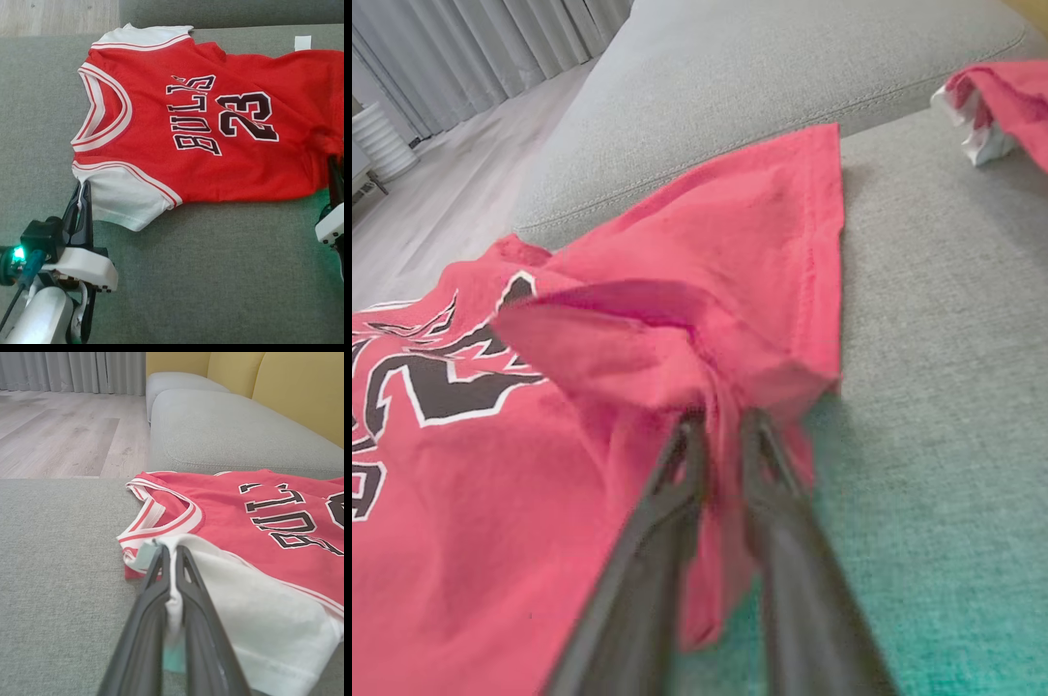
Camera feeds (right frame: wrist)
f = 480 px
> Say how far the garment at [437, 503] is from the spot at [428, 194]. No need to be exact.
The Euclidean distance from the garment at [437, 503] to the spot at [428, 194] measures 2.56 meters.
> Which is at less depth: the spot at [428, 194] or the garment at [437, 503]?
Comparing the spot at [428, 194] with the garment at [437, 503], the nearer to the camera is the garment at [437, 503].
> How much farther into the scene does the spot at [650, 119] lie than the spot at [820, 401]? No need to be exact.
Behind the spot at [820, 401], at a greater camera distance, sits the spot at [650, 119], by 0.36 meters.
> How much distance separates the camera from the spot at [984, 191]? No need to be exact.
The distance from the camera to the spot at [984, 191] comes out to 0.18 meters.
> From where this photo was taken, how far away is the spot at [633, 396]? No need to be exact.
Looking through the camera, the spot at [633, 396] is about 0.11 meters away.
